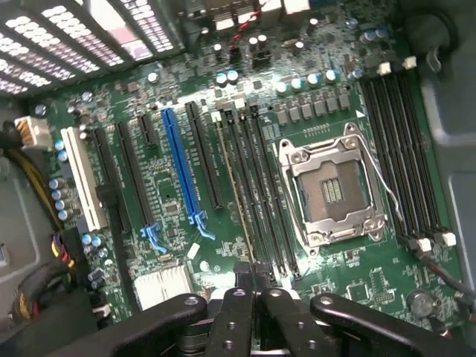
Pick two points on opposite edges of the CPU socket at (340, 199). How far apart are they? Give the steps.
Real size ≈ 8.4 cm
Edges: (326, 141), (350, 238)
Apparent size = √((350 − 326)² + (238 − 141)²) = 100 px
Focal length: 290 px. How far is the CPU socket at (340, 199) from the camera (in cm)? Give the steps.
Distance = focal length × real size ÷ apparent size = 290 × 8.4 ÷ 100 = 24.4 cm
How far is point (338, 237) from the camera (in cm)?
24.4
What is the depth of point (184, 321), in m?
0.091
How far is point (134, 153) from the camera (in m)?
0.250
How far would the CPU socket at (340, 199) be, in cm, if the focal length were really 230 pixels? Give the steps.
Distance = focal length × real size ÷ apparent size = 230 × 8.4 ÷ 100 = 19.3 cm
